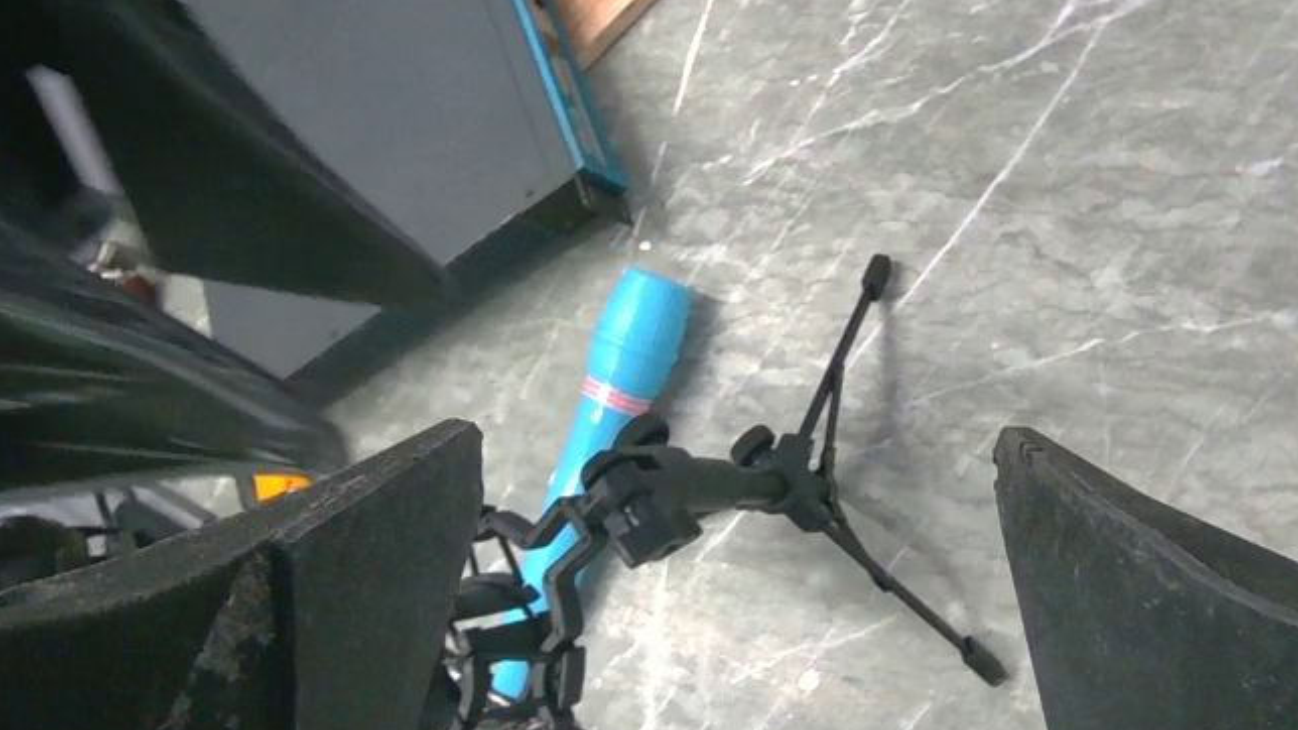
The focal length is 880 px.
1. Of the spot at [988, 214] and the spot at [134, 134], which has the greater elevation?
The spot at [134, 134].
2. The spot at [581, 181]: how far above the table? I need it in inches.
2.2 in.
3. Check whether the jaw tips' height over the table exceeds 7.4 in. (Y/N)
Y.
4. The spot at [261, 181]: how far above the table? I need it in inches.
11.3 in.
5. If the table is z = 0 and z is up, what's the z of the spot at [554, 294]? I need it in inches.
0.0 in.
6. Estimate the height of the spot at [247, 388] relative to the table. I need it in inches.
11.9 in.
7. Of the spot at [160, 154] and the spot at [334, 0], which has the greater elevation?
The spot at [160, 154].
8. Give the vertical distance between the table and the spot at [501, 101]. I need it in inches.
2.4 in.
